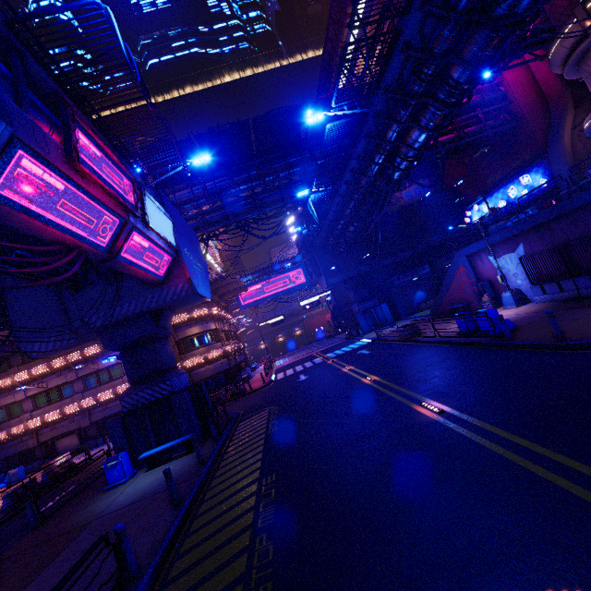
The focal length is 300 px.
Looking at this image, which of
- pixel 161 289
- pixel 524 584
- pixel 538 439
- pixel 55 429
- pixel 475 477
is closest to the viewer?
pixel 524 584

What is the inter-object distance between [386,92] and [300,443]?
15026 mm

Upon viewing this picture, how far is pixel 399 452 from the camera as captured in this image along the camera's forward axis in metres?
7.42

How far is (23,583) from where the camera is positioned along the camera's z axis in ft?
25.5

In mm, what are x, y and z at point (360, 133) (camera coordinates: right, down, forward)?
(3601, -8964, 16344)

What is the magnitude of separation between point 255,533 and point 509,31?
1637cm

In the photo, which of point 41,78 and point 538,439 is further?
point 41,78

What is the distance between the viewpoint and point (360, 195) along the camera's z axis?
875 inches

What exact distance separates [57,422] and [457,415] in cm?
3591

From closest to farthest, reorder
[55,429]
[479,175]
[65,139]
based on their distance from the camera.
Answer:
[65,139], [55,429], [479,175]

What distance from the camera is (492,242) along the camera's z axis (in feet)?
62.0

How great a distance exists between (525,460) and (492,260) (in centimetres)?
1773

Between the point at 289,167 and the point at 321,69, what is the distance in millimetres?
42646

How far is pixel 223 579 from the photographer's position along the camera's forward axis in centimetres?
545

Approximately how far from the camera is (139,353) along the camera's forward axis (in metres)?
16.1

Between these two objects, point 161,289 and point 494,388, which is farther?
point 161,289

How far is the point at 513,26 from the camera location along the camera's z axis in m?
9.73

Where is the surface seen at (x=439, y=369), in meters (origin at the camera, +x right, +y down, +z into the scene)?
(6.12, 3.17, 12.59)

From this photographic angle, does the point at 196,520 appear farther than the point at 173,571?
Yes

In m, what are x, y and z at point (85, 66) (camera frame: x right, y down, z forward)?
(-5.93, -6.47, 8.34)

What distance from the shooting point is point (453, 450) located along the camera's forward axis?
663cm

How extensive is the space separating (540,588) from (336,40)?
64.2m

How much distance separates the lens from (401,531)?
16.3ft
